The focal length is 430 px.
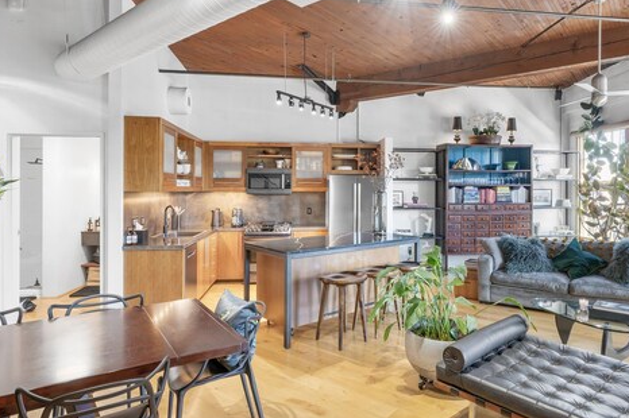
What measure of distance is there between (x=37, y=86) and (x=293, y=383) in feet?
13.5

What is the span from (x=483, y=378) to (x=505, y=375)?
161 mm

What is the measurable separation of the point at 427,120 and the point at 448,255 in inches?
103

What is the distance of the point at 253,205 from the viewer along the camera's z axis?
781 cm

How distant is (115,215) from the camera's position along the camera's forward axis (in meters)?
4.91

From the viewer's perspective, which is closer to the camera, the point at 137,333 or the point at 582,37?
the point at 137,333

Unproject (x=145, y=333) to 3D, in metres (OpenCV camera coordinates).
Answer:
(-0.92, 0.68, 2.51)

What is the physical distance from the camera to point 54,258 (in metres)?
6.42

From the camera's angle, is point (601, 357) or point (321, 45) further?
point (321, 45)

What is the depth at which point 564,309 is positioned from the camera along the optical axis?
3680mm

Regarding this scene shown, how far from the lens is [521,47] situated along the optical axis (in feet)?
17.5

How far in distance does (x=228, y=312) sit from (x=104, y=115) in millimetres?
3189

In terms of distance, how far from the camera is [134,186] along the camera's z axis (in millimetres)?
4944

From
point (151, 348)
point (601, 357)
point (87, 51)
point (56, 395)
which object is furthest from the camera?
point (87, 51)

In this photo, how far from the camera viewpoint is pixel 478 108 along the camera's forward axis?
802 cm

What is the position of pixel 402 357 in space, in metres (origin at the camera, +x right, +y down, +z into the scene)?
(0.83, 1.37, 4.00)

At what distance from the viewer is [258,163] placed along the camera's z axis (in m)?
7.61

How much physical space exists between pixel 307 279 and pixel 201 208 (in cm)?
351

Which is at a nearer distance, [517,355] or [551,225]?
[517,355]

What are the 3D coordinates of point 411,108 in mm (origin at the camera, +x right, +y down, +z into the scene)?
(1884, -1958, 8037)

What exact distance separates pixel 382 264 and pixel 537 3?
3.44 m

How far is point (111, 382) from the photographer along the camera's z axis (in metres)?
2.02

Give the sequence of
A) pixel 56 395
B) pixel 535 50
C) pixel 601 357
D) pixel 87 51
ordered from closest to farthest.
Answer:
pixel 56 395 < pixel 601 357 < pixel 87 51 < pixel 535 50
